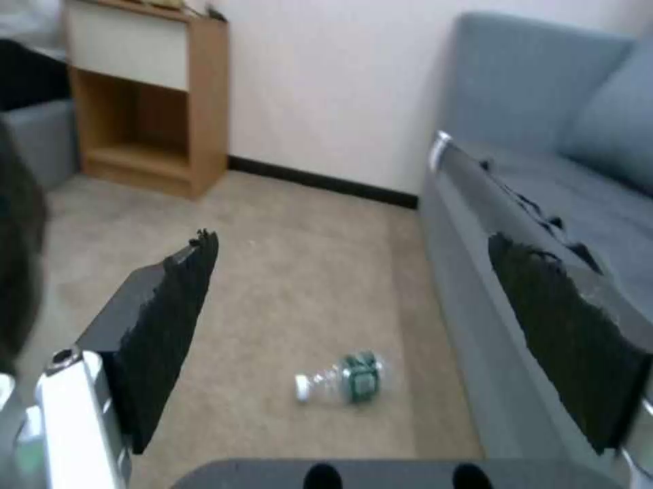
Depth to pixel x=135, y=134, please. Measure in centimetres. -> I'd say 135.1 centimetres.
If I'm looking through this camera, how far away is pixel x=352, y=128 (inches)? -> Estimated at 52.5 inches.
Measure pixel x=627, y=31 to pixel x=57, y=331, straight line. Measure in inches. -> Roughly 69.0 inches in a straight line.
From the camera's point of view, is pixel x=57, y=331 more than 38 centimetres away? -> Yes.
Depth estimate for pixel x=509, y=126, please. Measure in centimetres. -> The camera is 110.3 centimetres from pixel x=509, y=126.
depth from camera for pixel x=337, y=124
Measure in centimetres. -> About 133.4 centimetres.
